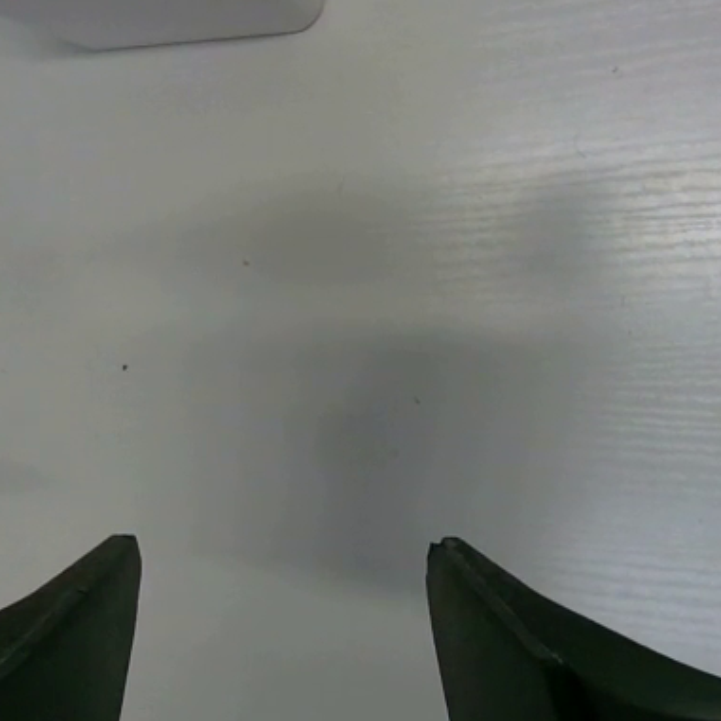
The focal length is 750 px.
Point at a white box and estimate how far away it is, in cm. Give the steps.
Position in the image: (89, 12)
Edges: (0, 14), (318, 14)
Size in the image = 318 - 0 = 318 px
Real size ~ 9.4 cm
Distance from the camera = focal length * real size / size in the image = 750 * 9.4 / 318 = 22.2 cm
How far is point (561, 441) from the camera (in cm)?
24.4
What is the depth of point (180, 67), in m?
0.252
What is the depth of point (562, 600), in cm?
25.7
